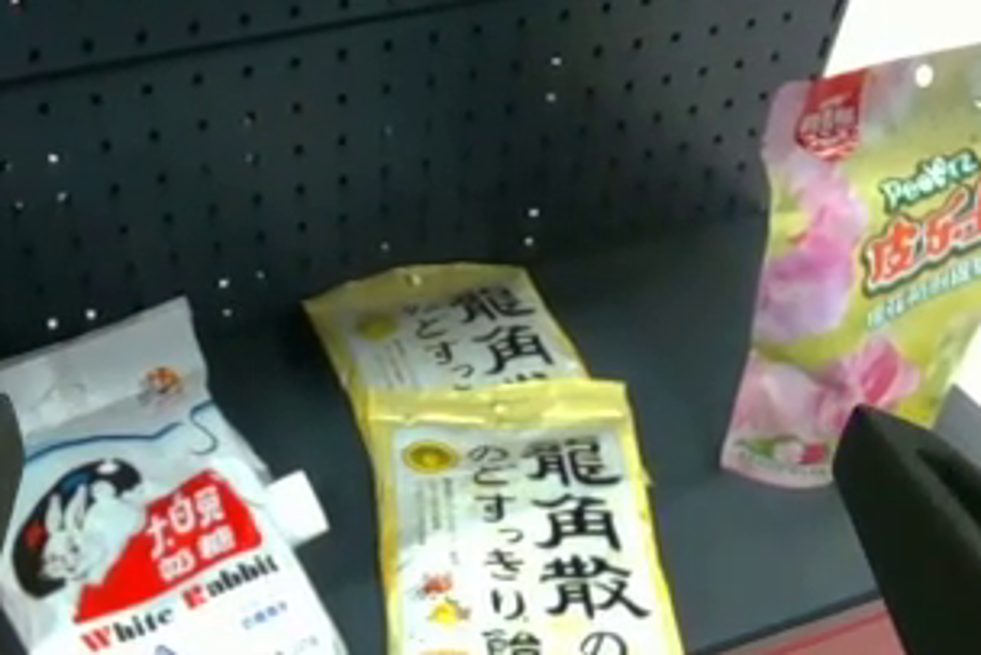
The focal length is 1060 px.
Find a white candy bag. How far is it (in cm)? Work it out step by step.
Location: (153, 592)
Endpoints: (13, 618), (266, 490)
Apparent size = sqrt((266 - 13)**2 + (618 - 490)**2) = 284 px
Physical size ~ 11.9 cm
Depth = focal length * physical size / apparent size = 1060 * 11.9 / 284 = 44.4 cm
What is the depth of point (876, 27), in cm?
62.0
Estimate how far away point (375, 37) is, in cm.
51.0
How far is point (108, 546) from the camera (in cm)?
44.3
